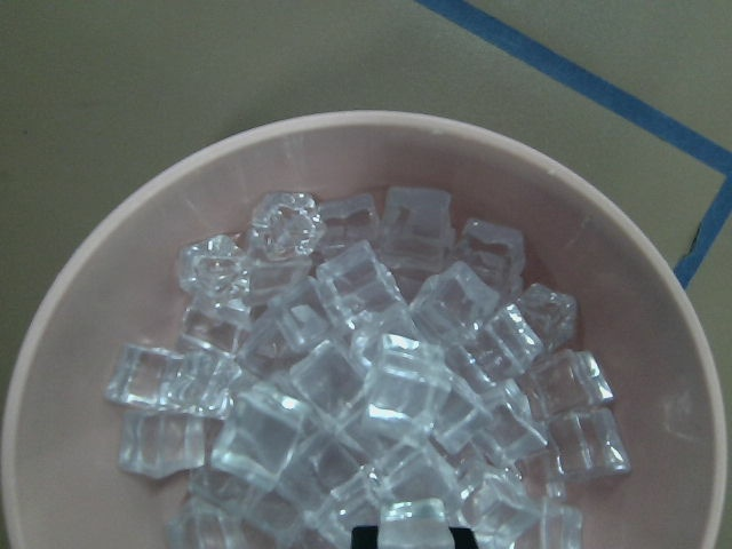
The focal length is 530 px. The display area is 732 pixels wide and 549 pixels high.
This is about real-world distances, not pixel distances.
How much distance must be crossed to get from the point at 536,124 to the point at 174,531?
0.221 metres

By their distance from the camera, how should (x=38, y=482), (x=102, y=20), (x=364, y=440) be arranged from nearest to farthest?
(x=38, y=482)
(x=364, y=440)
(x=102, y=20)

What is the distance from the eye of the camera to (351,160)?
16.2 cm

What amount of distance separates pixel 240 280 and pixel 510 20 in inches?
6.35

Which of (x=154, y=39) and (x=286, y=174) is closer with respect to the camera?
(x=286, y=174)

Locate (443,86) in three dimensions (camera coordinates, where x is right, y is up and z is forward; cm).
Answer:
(3.3, 8.2, 23.2)

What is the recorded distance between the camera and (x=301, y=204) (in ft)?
0.613

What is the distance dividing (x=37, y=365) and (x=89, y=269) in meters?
0.030

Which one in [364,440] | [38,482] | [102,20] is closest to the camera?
[38,482]

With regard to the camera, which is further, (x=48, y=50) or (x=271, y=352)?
(x=48, y=50)

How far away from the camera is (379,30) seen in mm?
229

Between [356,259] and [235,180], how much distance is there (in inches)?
1.99

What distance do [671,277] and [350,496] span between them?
125 mm

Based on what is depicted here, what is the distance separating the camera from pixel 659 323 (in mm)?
156

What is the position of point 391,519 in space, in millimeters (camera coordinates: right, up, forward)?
(6, -64, 137)

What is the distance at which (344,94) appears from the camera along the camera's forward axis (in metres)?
0.231

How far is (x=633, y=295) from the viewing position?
0.524ft

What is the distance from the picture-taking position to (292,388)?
18.3cm

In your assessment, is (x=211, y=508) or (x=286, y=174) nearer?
(x=286, y=174)

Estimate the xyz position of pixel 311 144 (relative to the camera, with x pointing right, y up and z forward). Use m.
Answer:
(-0.015, 0.035, 0.146)

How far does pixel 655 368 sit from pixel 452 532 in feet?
0.275

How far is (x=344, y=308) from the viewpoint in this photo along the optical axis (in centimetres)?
18.6

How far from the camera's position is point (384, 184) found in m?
0.186
